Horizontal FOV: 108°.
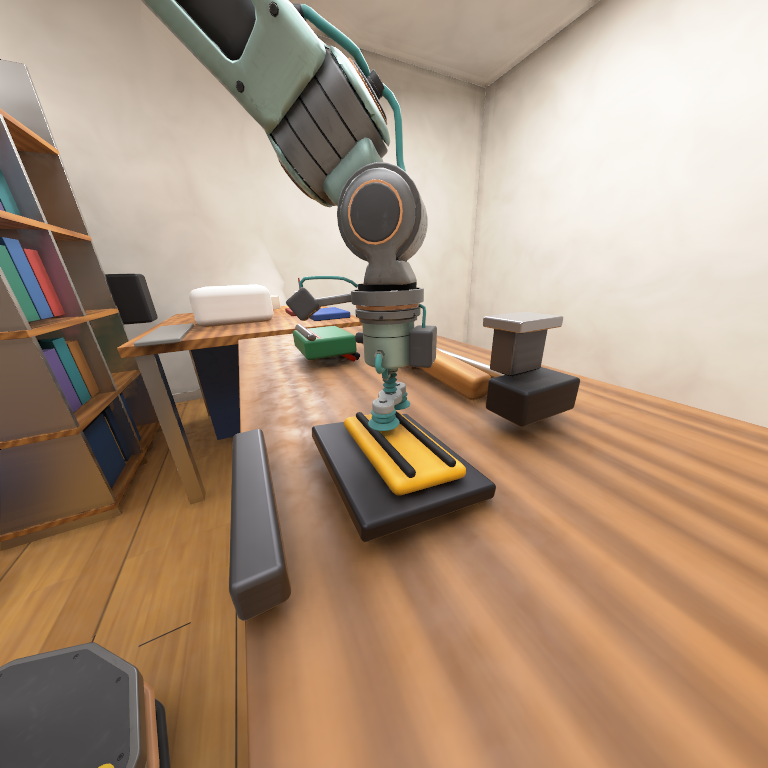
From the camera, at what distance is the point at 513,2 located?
1.913 meters

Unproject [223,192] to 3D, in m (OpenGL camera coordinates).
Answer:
(-1.246, 1.487, -2.159)

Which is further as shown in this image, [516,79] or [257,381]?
[516,79]

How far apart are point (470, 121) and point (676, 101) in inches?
68.39

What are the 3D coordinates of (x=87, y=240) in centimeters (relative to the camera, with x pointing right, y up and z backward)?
(-162.2, 78.5, -152.1)

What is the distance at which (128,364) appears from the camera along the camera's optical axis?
70.56 inches

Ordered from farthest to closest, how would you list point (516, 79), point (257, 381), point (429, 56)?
point (516, 79), point (429, 56), point (257, 381)

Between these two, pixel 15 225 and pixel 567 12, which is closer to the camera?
pixel 15 225

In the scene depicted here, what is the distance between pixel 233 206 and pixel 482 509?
2800 millimetres

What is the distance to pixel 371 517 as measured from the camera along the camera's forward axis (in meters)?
0.199

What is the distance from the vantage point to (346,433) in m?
0.311

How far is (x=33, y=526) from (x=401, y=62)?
12.926 ft

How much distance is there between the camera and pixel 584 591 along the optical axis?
0.181 m

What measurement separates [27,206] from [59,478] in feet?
3.714

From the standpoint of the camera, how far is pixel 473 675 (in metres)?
0.145

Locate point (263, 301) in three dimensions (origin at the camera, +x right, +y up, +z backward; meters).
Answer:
(-0.614, 0.420, -1.417)

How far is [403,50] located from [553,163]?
5.095ft

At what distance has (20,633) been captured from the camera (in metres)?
0.860

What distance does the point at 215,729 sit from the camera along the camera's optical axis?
2.176ft

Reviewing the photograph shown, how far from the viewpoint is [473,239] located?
10.809ft

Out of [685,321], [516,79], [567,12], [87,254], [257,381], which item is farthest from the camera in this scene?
[516,79]

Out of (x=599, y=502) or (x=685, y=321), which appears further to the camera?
(x=685, y=321)

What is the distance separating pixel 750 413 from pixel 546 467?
245.9 cm
